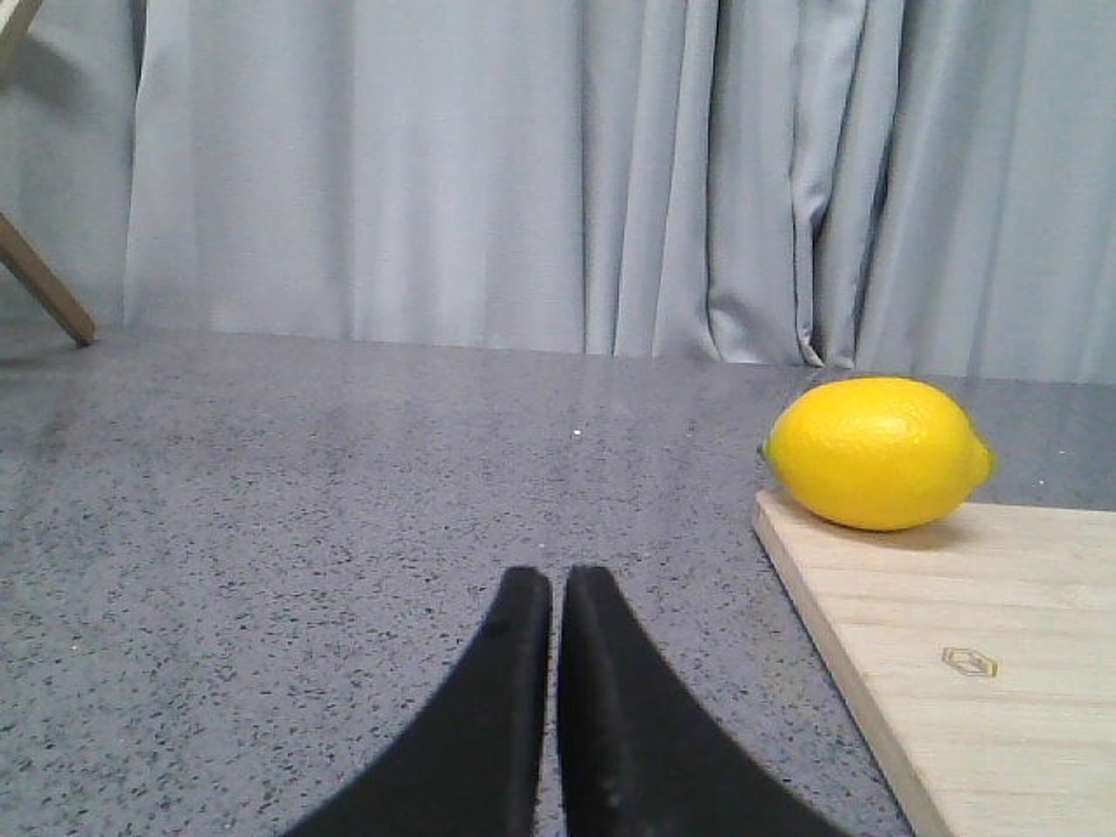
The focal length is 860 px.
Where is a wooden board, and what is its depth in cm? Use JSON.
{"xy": [963, 628], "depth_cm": 30.5}
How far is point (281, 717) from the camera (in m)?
0.26
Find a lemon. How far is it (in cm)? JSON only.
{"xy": [881, 454], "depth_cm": 34.4}
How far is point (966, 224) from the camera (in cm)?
72.8
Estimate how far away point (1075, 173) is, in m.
0.72
